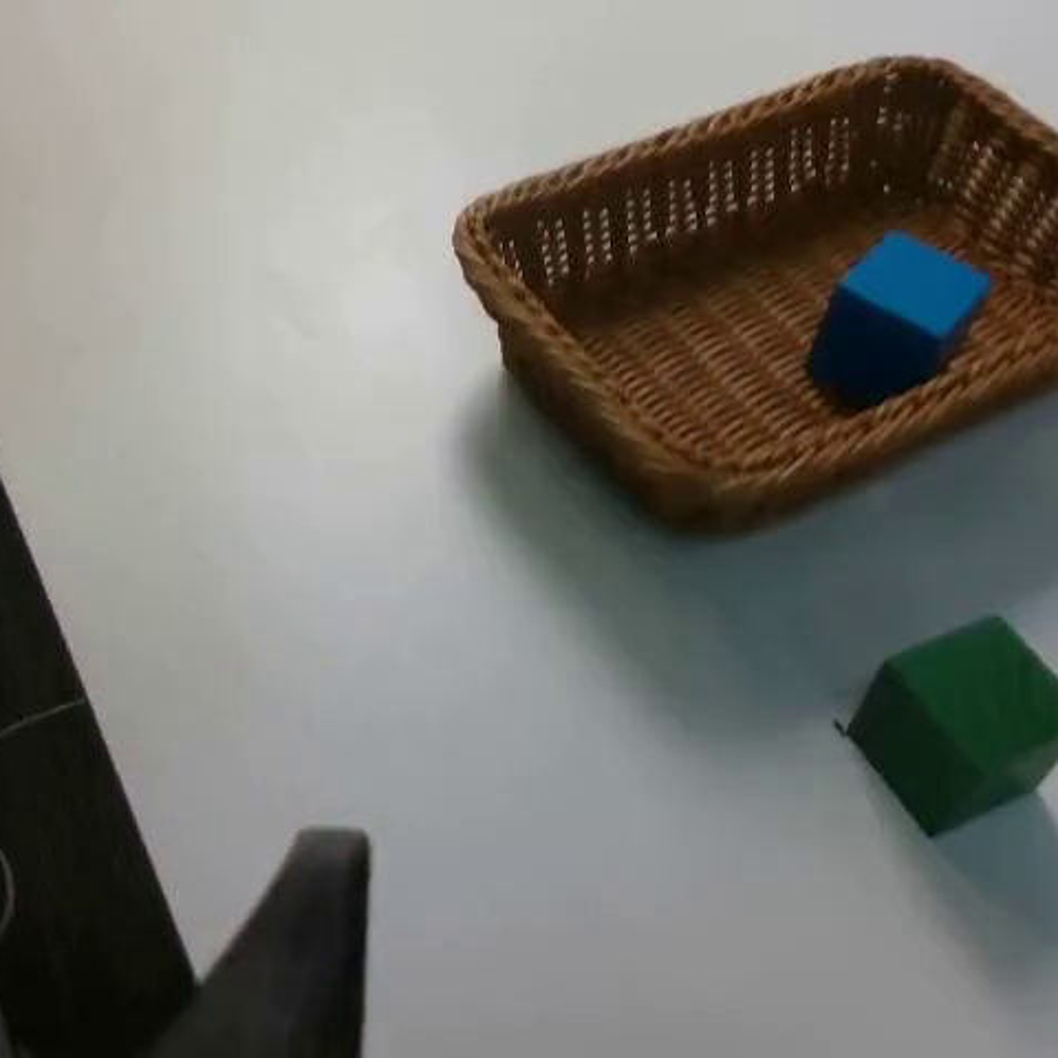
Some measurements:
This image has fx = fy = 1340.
[request] Planning a pinch grasp: is the green cube at (970, 719) narrower than the 50 mm finger gap?
[reply] no
[request] At what distance from the camera does the basket appear? Report lengths in millimeters.
[reply] Roughly 514 mm.
[request] Give the 3D distance separating the basket at (602, 422) and the green cube at (970, 719). Report lengths in millimeters.
[reply] Just about 168 mm.
[request] Which sits in front relative to the camera, the green cube at (970, 719) or the blue cube at (900, 320)?
[reply] The green cube is closer.
